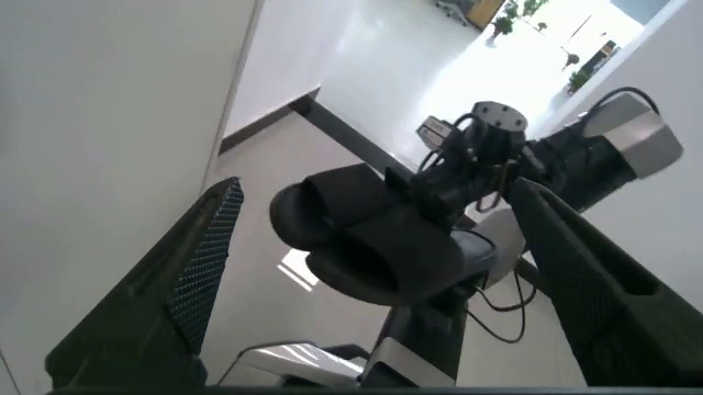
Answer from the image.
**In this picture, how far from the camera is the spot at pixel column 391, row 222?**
About 36.1 cm

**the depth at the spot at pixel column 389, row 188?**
About 39.5 cm

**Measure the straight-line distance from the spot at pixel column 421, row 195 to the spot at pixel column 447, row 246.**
About 6.2 cm

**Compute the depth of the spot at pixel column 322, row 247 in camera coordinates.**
About 34.5 cm

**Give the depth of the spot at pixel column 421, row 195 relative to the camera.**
About 38.9 cm

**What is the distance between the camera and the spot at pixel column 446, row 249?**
About 35.7 cm

